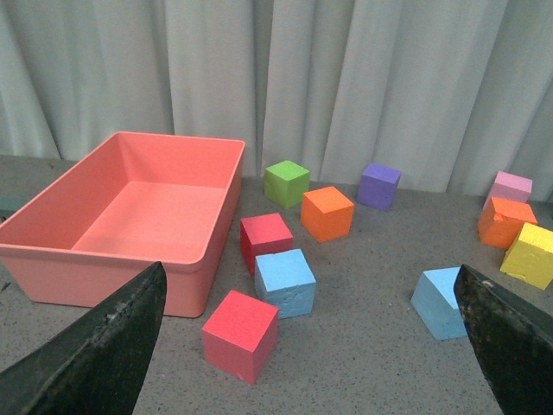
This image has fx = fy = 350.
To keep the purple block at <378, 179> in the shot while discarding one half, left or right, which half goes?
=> Left.
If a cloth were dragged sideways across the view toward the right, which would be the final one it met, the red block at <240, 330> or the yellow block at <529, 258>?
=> The yellow block.
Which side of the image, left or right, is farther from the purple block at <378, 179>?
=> Left.
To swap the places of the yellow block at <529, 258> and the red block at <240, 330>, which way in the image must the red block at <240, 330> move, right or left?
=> Right.
